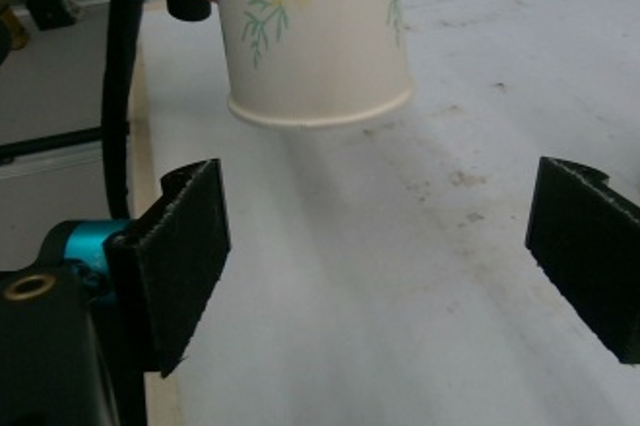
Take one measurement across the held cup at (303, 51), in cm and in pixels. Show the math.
Actual size ≈ 6.0 cm
Edge pixels: (225, 51), (406, 51)
Size in the image = 406 − 225 = 181 px
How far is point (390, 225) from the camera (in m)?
0.228
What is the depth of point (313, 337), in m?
0.184
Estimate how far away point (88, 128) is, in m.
1.350
